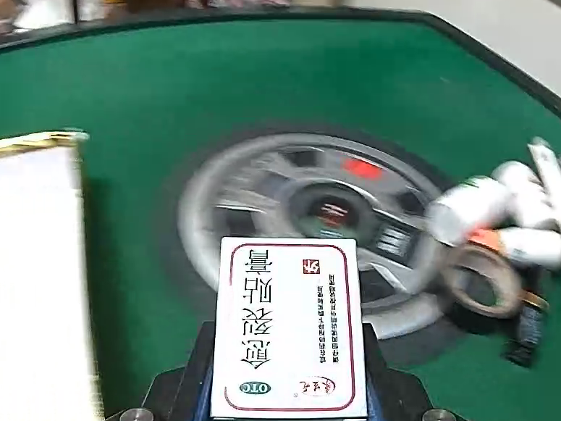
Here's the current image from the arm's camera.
the small white cardboard medicine box at x=287, y=348 camera range ... 9 centimetres
breadth of the small white cardboard medicine box at x=287, y=348 ... 3 centimetres
